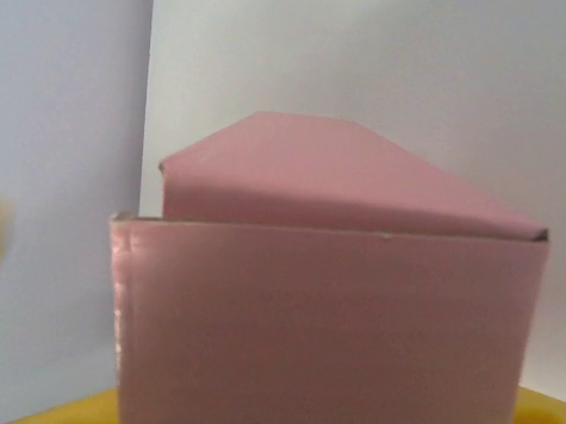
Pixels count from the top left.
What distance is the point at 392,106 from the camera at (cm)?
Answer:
Maybe 20.7 cm.
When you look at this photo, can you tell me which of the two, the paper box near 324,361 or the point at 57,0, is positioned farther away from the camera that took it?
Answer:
The point at 57,0 is the more distant one.
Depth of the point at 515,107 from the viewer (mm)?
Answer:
Maybe 153 mm.
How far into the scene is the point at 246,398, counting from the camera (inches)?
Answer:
Roughly 2.0 in from the viewpoint.
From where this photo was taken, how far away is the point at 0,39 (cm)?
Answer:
About 59.6 cm from the camera.
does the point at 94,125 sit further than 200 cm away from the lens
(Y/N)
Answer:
N
